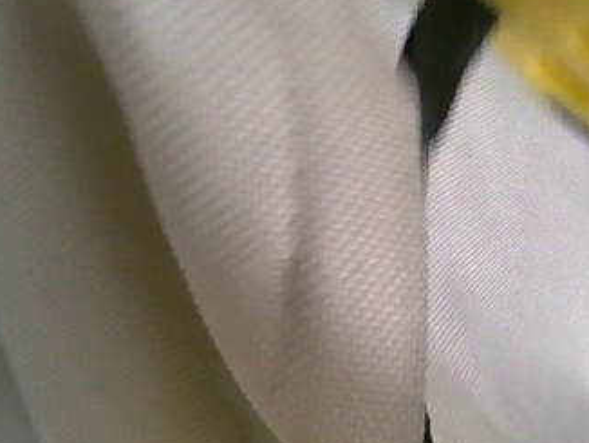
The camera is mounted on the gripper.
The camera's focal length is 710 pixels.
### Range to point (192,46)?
8.2 cm.

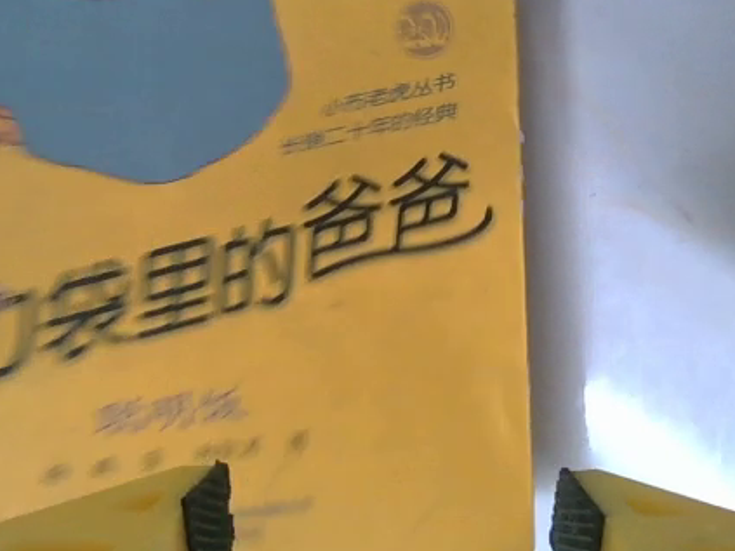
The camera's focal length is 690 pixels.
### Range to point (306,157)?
12.7 cm.

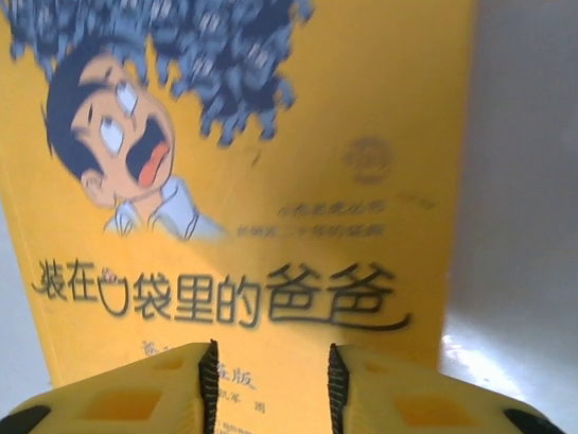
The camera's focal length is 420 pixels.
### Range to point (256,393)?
11.4 cm.

